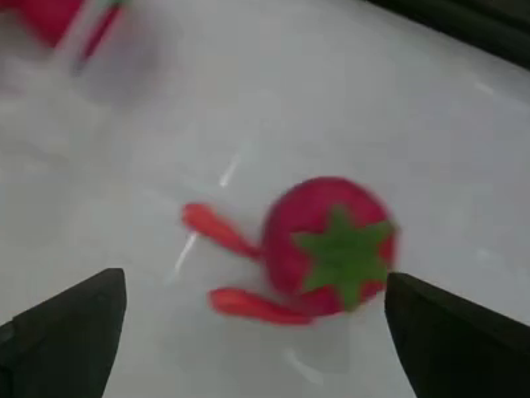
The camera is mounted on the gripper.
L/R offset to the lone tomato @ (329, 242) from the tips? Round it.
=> 4 centimeters right.
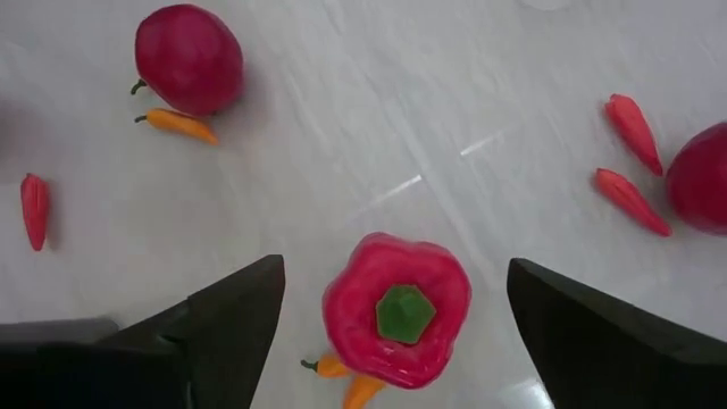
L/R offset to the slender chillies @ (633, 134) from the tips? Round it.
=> 16 centimeters right.
